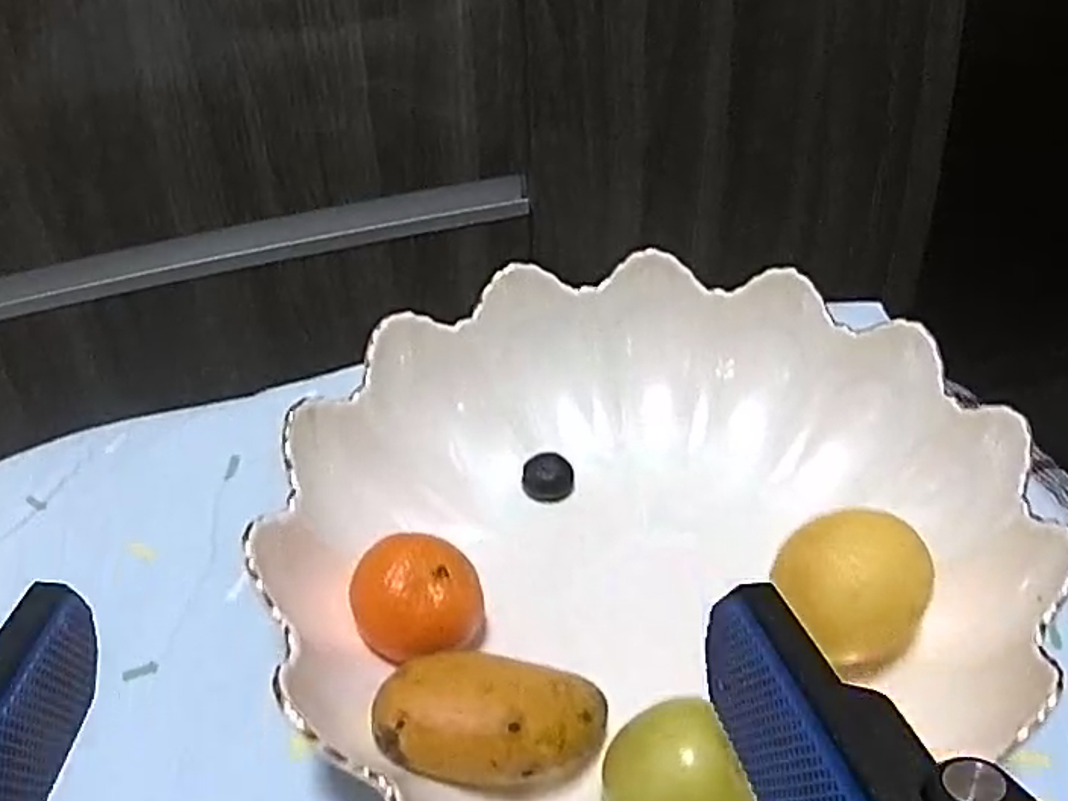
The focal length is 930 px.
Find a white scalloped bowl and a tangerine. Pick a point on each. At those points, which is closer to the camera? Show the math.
White scalloped bowl: at (710, 420), depth ≈ 38.9 cm
Tangerine: at (414, 586), depth ≈ 30.2 cm
Depths: 30.2 < 38.9
Closer: tangerine
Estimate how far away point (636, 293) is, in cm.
40.2
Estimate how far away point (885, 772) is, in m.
0.073
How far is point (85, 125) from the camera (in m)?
0.624
